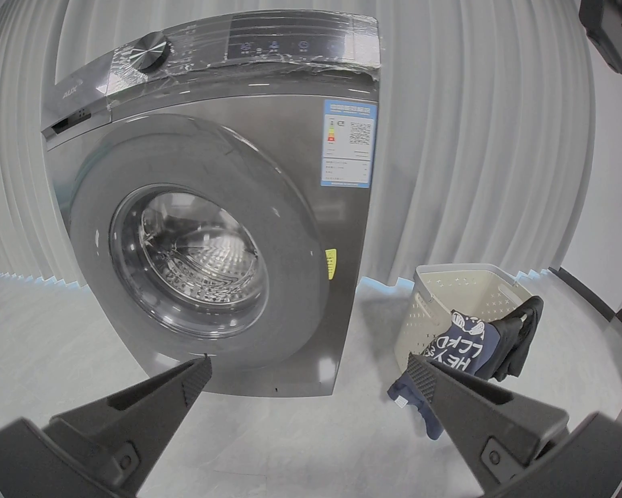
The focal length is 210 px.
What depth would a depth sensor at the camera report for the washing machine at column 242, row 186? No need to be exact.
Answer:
10 in.
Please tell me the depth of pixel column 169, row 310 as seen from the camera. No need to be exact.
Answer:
15 in.
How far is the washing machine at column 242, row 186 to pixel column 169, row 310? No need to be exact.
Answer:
13 in.
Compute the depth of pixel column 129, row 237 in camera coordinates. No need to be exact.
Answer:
13 in.
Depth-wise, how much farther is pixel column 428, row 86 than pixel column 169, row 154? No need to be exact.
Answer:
16 in.
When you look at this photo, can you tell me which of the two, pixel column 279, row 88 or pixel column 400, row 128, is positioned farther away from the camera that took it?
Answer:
Pixel column 400, row 128.
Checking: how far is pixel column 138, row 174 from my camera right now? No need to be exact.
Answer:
9 in.
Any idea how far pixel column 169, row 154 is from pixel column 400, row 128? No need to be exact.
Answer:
34 in.
